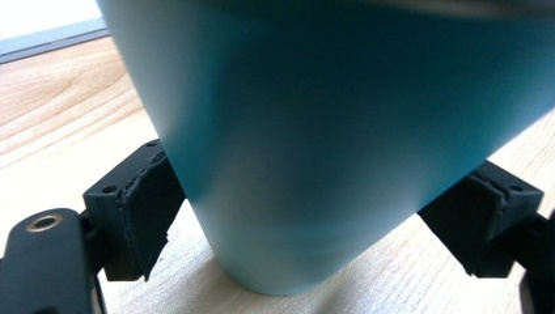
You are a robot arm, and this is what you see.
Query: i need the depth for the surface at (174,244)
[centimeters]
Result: 11 cm
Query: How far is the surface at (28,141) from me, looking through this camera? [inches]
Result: 6 in
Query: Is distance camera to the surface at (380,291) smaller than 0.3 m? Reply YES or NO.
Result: YES
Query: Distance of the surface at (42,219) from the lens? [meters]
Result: 0.06 m
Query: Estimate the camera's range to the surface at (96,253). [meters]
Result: 0.06 m
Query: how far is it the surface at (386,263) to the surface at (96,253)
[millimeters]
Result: 106 mm
